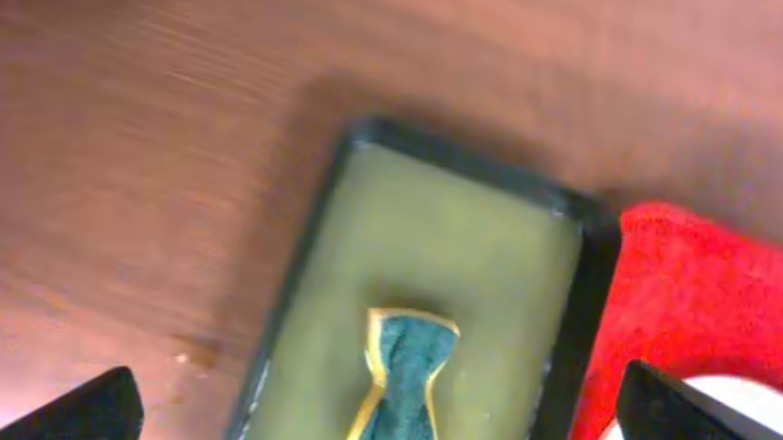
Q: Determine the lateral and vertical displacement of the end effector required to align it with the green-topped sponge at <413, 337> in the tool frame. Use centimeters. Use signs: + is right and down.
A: [+2, +12]
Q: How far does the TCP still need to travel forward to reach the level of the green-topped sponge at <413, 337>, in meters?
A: 0.16
